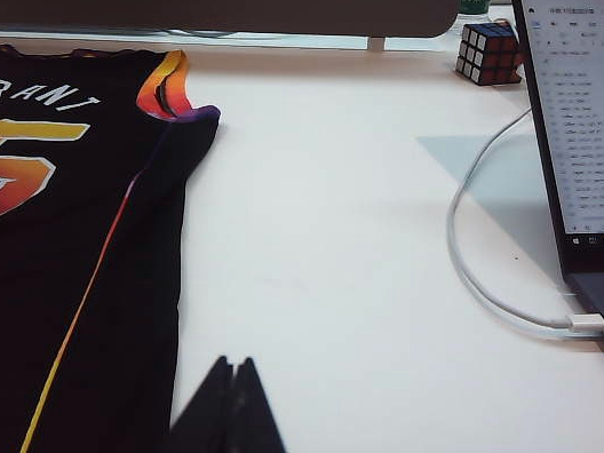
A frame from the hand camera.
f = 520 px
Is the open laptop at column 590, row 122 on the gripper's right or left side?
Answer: That's right.
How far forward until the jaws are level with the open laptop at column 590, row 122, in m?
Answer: About 0.247 m.
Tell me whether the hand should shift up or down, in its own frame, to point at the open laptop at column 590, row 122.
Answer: To aim directly at the open laptop at column 590, row 122, the end effector must shift, in its own frame, down.
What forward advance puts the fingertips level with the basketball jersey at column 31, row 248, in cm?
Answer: Around 19.7 cm forward.
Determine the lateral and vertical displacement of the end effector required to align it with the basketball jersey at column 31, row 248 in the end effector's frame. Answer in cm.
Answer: Move the gripper 16.0 cm left and 13.3 cm down.
